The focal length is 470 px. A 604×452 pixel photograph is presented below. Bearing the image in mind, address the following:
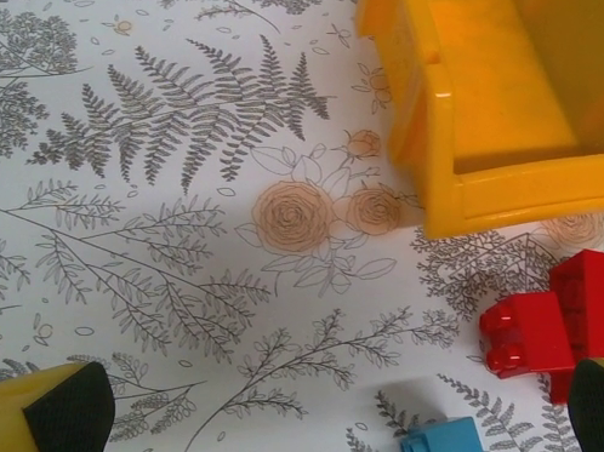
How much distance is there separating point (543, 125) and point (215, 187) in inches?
7.33

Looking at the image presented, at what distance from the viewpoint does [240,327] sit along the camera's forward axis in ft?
0.71

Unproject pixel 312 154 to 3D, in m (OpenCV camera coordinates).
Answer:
(0.006, -0.038, 0.252)

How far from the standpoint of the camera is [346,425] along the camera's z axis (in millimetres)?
201

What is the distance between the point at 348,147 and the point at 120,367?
15.3cm

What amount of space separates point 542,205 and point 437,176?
0.186 ft

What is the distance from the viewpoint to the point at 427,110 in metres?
0.18

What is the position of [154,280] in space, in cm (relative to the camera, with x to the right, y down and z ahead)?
(-6.8, 2.5, 22.4)

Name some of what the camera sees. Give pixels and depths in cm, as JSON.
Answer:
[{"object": "red brick", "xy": [569, 326], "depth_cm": 20.0}]

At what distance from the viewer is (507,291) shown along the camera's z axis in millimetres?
224

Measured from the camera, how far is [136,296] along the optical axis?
0.22m

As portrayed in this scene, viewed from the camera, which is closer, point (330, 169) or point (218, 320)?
point (218, 320)

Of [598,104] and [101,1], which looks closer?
[598,104]

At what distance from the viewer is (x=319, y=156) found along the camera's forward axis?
251mm

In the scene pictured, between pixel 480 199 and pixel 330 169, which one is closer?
pixel 480 199

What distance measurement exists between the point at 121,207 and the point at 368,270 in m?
0.12

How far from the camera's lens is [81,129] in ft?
0.84

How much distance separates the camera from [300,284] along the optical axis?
0.22 m
